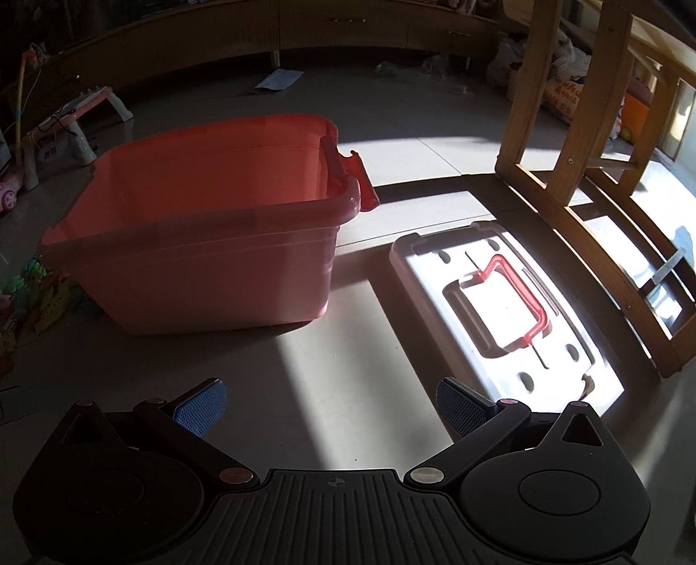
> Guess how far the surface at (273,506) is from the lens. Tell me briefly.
Depth: 1.9 inches.
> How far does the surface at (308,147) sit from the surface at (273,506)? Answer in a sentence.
That's roughly 14.0 inches.
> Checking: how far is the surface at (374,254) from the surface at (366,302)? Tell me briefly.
Roughly 3.0 inches in a straight line.
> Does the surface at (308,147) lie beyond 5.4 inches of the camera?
yes
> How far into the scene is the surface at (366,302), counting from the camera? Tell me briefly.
Roughly 14.2 inches.
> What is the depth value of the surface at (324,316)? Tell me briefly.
Somewhere near 13.7 inches.
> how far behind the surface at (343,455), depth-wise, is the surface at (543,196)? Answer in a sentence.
My estimate is 7.7 inches.
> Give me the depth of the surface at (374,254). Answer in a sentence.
It's about 15.9 inches away.
